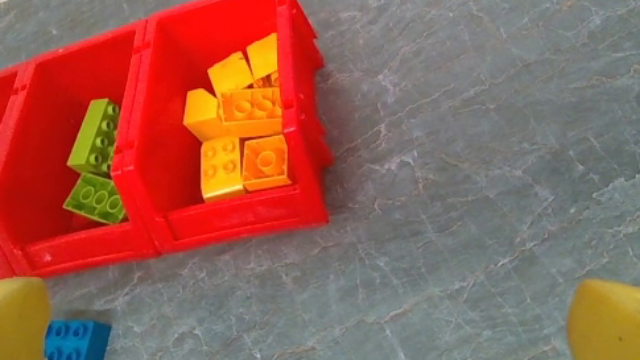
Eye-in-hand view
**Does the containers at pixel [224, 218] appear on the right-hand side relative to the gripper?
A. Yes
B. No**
B. No

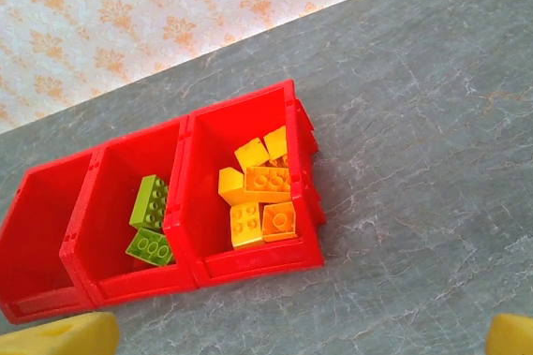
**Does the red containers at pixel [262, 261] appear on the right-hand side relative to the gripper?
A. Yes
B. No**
B. No

